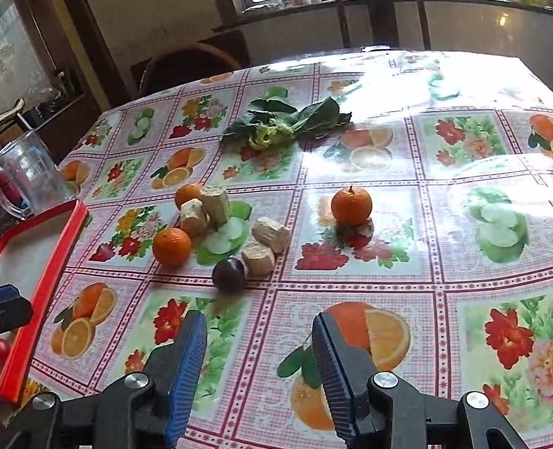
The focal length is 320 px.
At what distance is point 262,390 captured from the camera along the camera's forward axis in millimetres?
184

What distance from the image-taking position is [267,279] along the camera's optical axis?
0.829 ft

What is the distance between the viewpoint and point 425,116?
0.350m

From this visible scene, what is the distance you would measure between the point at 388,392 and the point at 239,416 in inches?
5.35

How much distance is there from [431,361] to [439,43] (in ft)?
4.972

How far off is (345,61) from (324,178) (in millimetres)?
280

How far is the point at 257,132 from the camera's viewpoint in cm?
39.1

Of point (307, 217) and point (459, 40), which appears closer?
point (307, 217)

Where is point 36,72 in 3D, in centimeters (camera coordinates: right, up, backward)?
(-130.2, 86.5, -125.6)

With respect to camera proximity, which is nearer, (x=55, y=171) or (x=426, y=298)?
(x=426, y=298)

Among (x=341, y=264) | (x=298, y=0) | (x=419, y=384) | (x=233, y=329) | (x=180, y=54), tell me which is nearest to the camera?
(x=419, y=384)

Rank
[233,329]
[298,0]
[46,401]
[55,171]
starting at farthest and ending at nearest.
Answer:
[298,0] → [55,171] → [233,329] → [46,401]

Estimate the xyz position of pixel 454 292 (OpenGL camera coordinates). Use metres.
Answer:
(0.126, -0.046, -0.199)

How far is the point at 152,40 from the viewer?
1603 mm

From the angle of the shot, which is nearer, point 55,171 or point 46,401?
point 46,401

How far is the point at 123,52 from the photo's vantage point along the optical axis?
1.646m

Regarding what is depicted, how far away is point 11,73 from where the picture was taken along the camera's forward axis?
1.099 metres

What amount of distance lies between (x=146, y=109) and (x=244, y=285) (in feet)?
1.494

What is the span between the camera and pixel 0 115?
69.6 centimetres

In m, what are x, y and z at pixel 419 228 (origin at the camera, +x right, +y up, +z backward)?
(0.120, -0.003, -0.251)

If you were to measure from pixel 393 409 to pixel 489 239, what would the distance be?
0.689 ft

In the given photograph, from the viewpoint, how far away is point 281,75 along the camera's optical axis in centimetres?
49.6

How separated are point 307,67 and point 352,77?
3.33 inches
